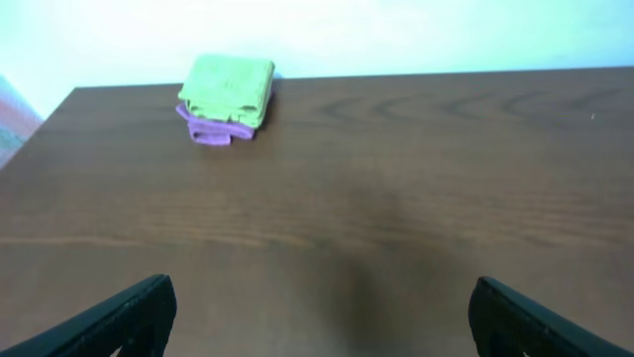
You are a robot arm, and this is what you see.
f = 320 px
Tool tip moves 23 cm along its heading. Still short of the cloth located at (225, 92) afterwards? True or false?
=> true
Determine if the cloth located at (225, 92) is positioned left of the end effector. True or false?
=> true
